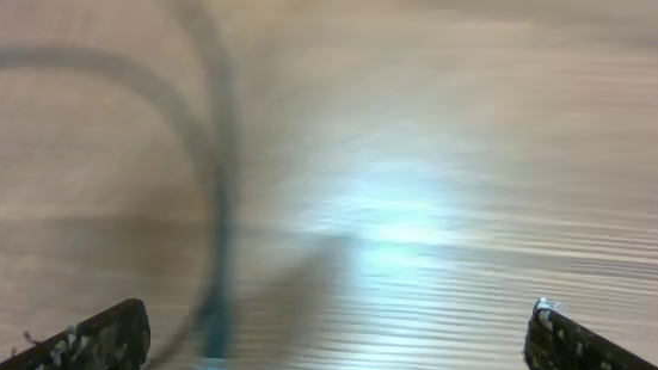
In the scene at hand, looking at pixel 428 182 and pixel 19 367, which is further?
pixel 428 182

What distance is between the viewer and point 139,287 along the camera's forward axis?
21.3 centimetres

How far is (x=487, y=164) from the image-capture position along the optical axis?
0.243 meters

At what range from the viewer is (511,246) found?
0.238 meters

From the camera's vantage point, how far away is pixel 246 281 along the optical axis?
0.719ft

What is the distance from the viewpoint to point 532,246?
0.239 meters

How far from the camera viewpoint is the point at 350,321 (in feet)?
0.730

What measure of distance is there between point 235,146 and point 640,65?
0.283m

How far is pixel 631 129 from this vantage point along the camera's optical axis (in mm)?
257

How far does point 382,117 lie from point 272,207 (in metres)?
0.086

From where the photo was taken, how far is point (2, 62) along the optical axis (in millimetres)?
220

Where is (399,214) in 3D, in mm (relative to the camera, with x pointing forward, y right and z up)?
(233, 43, -18)

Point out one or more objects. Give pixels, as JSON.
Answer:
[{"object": "dark cable", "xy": [217, 210]}]

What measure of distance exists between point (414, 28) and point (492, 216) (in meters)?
0.130

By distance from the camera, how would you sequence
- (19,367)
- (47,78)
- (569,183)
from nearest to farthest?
(19,367)
(47,78)
(569,183)

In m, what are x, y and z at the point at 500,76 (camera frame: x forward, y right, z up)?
(0.251, 0.113, 0.071)

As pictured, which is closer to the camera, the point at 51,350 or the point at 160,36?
the point at 51,350

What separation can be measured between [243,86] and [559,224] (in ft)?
0.711
